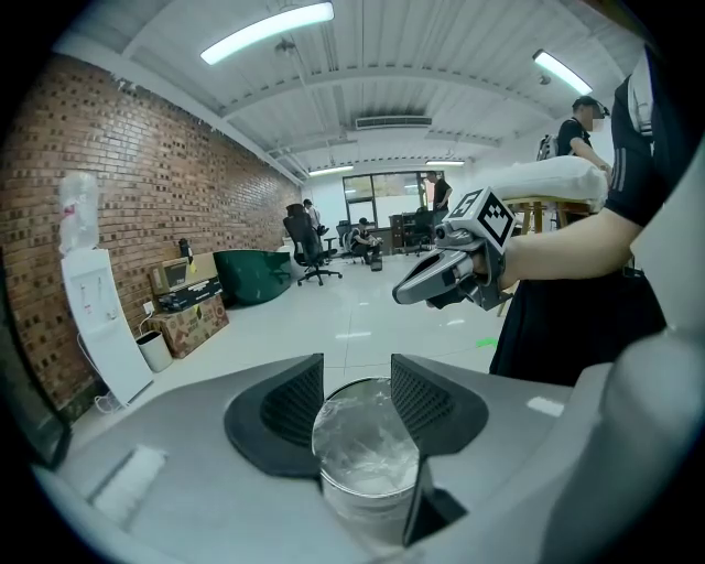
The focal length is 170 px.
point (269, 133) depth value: 2.42 m
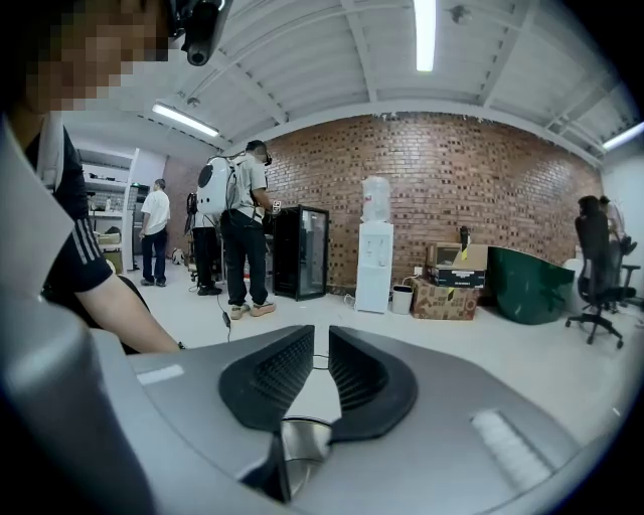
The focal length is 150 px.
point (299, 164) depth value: 2.04 m
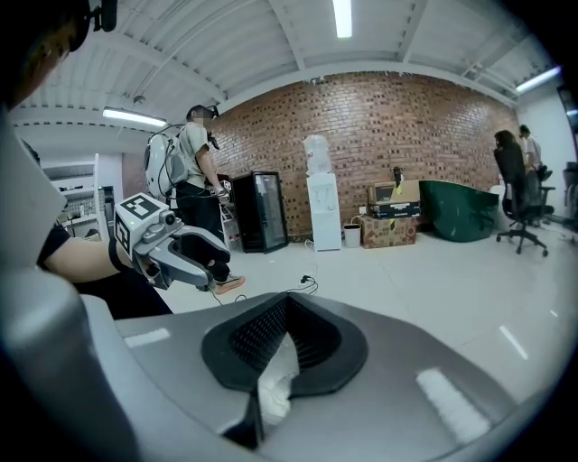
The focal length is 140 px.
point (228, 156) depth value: 2.08 m
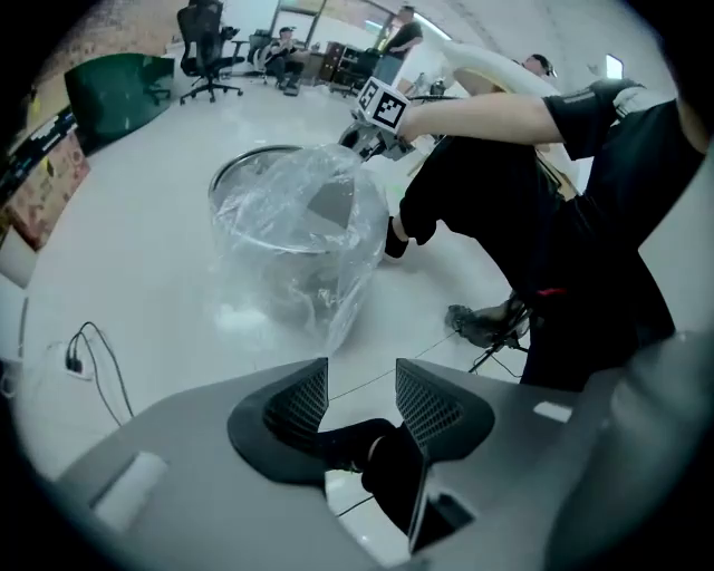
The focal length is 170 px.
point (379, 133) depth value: 0.25 m
